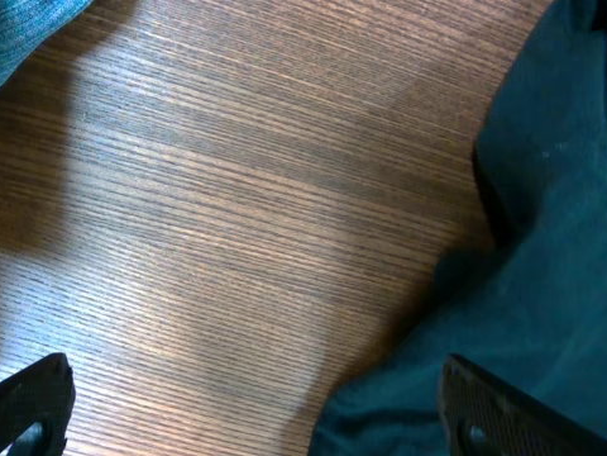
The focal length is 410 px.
In the photo, the cloth at column 549, row 310 is found to the right of the gripper.
The remaining forward travel before the fingers are even with the cloth at column 549, row 310 is 6.8 centimeters.
